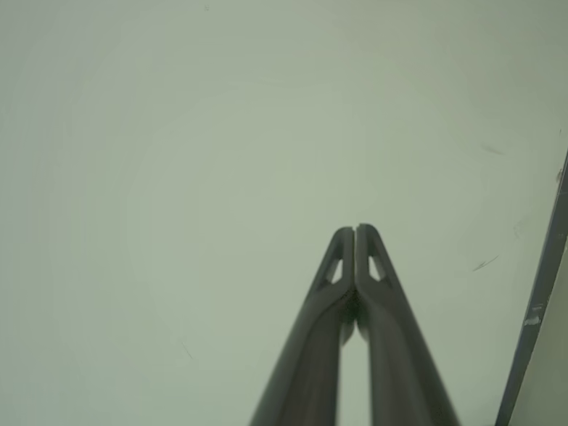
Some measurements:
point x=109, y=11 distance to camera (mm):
467
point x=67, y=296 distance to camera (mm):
681
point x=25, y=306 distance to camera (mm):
683
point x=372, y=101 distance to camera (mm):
524
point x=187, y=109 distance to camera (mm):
533
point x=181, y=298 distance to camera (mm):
685
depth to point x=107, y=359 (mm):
769
